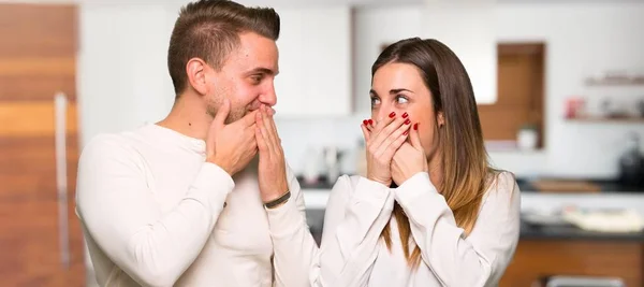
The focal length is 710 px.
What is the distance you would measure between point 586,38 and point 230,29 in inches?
194

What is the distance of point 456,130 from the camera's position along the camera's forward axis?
168 centimetres

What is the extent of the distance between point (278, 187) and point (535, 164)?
4788 millimetres

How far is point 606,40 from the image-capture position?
584 centimetres

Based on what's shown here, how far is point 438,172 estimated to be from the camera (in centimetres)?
176

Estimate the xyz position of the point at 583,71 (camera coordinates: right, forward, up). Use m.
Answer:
(2.16, 5.88, 0.59)

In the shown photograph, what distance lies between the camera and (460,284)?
4.91 feet

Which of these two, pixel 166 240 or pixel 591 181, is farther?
pixel 591 181

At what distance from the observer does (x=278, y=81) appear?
5531 mm

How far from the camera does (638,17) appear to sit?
5.80 meters

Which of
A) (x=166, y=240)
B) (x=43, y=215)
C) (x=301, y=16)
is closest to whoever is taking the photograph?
(x=166, y=240)

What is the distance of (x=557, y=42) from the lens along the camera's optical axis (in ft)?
19.3

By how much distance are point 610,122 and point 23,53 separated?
14.5ft

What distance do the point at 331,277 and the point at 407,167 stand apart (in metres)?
0.30

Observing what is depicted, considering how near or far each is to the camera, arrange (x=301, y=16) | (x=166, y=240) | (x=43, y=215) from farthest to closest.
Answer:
(x=301, y=16) > (x=43, y=215) > (x=166, y=240)

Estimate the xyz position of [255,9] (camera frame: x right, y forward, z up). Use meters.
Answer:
(-0.15, 1.60, 0.30)

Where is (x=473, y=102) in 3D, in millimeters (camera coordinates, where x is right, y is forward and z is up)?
(364, 1705, 98)

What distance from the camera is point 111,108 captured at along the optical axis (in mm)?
5625

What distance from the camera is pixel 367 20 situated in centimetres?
602

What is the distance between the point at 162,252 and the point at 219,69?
44 centimetres

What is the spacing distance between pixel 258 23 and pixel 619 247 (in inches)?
126

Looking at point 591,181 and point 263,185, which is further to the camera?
point 591,181

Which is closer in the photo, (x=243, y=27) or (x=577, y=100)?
(x=243, y=27)
